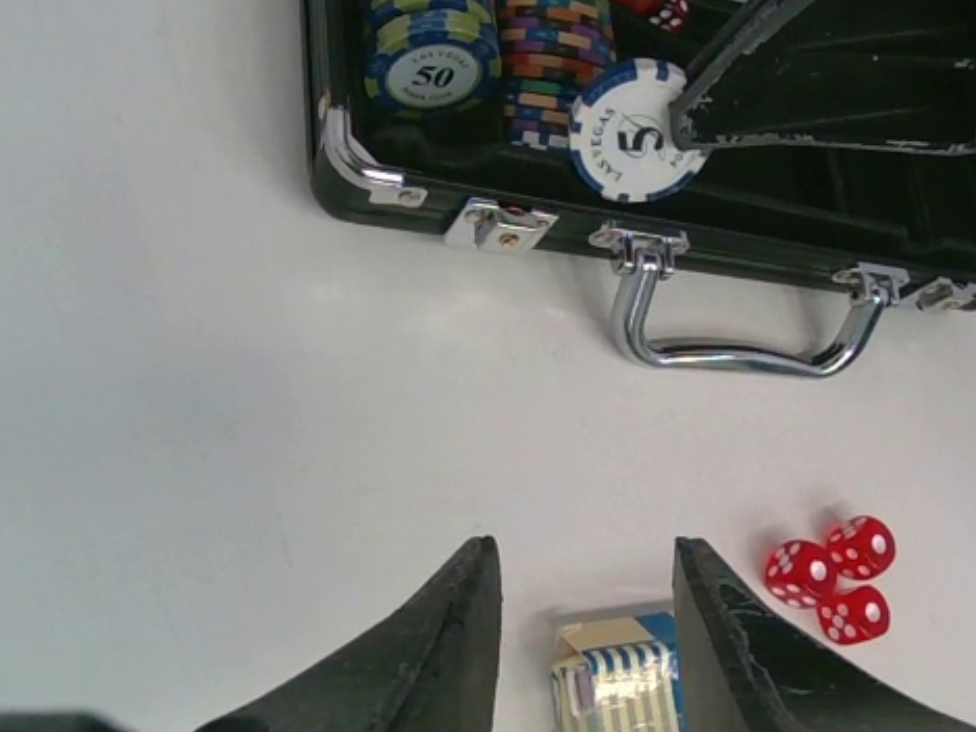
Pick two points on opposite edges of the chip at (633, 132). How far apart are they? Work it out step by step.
Physical span ≈ 4.0 cm
Endpoints: (616, 65), (651, 200)
Apparent span = sqrt((651 - 616)^2 + (200 - 65)^2) = 139 px
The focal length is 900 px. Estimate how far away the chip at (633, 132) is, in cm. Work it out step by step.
Distance from the camera = focal length * physical span / apparent span = 900 * 4.0 / 139 = 25.9 cm
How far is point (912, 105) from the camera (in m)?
0.23
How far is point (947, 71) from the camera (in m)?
0.23
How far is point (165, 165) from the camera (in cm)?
23.9
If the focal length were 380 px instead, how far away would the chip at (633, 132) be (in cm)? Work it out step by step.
Distance from the camera = focal length * physical span / apparent span = 380 * 4.0 / 139 = 10.9 cm
